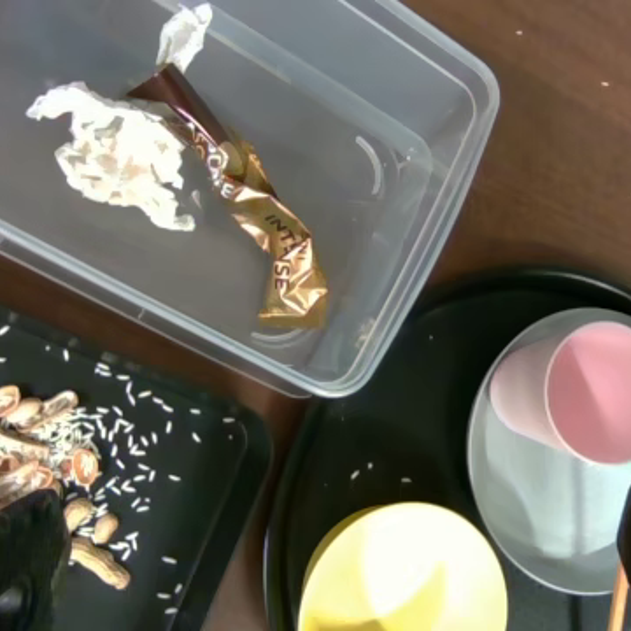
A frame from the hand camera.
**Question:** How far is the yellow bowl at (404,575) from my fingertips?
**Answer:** 287 millimeters

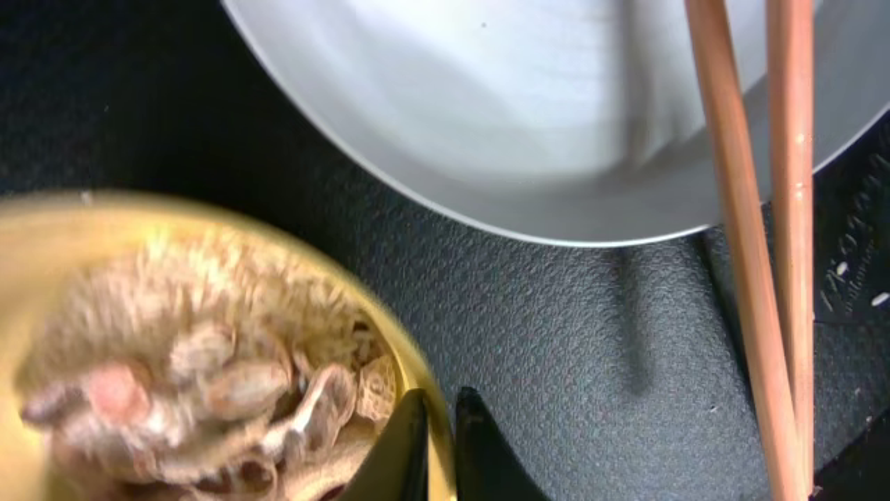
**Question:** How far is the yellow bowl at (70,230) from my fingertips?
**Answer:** 95 millimeters

